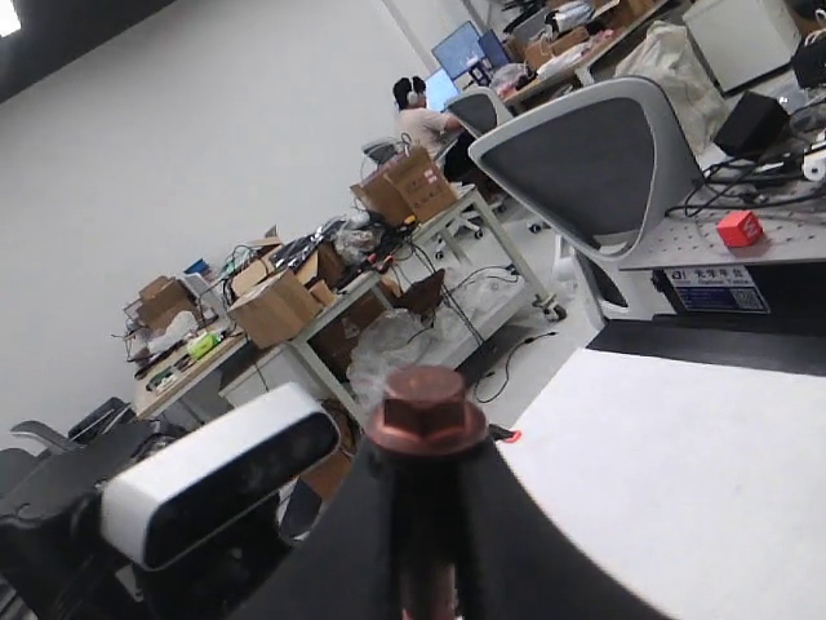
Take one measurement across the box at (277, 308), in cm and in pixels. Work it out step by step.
True size ≈ 26.0 cm
Edges: (247, 334), (303, 286)
Size in pixels = √((303 − 247)² + (334 − 286)²) = 74 px
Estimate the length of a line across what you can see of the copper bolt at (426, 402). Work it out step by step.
True size ≈ 1.4 cm
Edges: (426, 367), (426, 455)
Size in pixels = 455 − 367 = 88 px
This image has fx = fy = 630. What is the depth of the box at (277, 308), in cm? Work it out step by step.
Distance from the camera = focal length × true size / size in pixels = 630 × 26.0 / 74 = 221.4 cm
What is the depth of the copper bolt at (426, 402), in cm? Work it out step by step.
Distance from the camera = focal length × true size / size in pixels = 630 × 1.4 / 88 = 10.0 cm
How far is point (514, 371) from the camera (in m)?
2.301
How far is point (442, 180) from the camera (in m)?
2.315
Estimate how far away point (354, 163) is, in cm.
357.0
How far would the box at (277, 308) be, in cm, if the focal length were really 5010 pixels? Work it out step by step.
Distance from the camera = focal length × true size / size in pixels = 5010 × 26.0 / 74 = 1760.3 cm
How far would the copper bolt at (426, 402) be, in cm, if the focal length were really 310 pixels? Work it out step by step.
Distance from the camera = focal length × true size / size in pixels = 310 × 1.4 / 88 = 4.9 cm
